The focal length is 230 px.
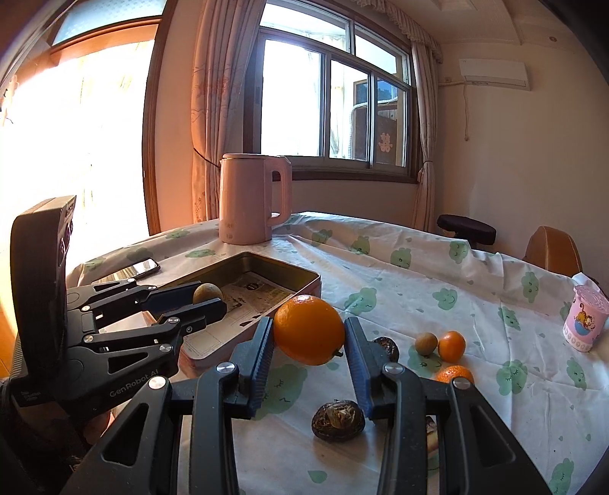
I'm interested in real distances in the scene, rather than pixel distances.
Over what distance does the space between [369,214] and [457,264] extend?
5.176 feet

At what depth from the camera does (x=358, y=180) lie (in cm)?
170.0

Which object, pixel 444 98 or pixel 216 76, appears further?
pixel 444 98

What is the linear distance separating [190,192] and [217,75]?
61.8cm

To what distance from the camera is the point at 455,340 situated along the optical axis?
207 mm

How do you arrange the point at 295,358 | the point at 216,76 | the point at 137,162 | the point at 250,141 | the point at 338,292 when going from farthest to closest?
1. the point at 250,141
2. the point at 137,162
3. the point at 216,76
4. the point at 338,292
5. the point at 295,358

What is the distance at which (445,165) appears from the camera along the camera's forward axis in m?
2.082

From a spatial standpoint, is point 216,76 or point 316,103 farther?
point 316,103

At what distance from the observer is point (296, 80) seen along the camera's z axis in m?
1.222

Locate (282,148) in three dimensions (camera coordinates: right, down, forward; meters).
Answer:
(-0.156, -0.732, 1.370)

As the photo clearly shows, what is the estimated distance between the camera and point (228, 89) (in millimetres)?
847

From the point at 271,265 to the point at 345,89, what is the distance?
1.800m

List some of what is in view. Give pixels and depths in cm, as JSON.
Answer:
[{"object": "box", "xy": [304, 275], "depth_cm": 32.4}, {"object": "small brown fruit", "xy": [425, 344], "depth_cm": 22.2}]

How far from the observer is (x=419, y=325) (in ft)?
0.893

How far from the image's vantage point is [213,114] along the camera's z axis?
0.874m

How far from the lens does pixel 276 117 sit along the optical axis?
49.56 inches

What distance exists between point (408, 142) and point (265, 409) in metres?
2.487

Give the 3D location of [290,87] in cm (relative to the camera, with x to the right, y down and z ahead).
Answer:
(-11.0, -114.8, 121.9)
